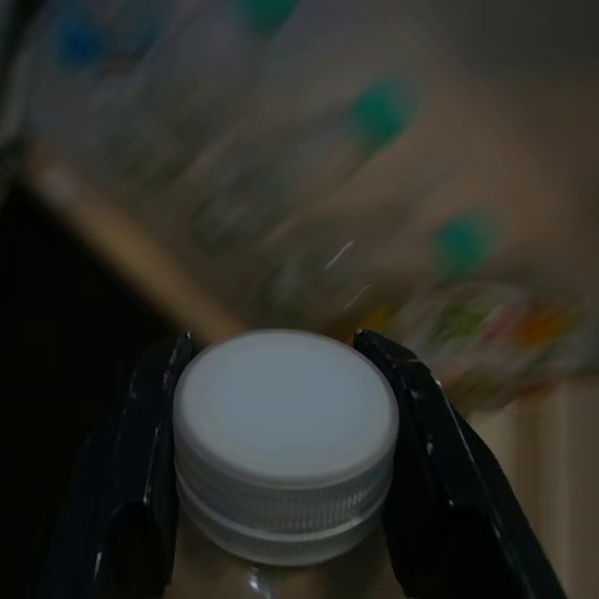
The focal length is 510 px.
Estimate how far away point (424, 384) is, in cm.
7.7
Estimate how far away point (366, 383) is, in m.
0.079
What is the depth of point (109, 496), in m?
0.062
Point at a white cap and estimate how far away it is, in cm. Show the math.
Location: (285, 424)
Edges: (285, 331), (285, 565)
Size in pixels = 565 - 331 = 234 px
True size ≈ 3.7 cm
Depth = focal length · true size / size in pixels = 510 · 3.7 / 234 = 8.1 cm
